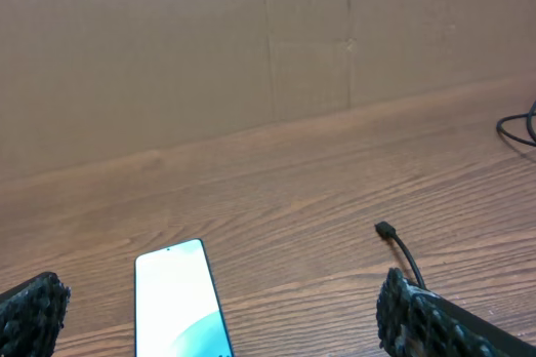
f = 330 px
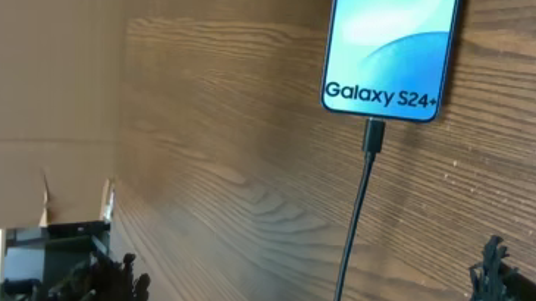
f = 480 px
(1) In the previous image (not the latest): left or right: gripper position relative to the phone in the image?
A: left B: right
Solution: B
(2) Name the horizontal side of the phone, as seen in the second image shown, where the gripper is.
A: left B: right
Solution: A
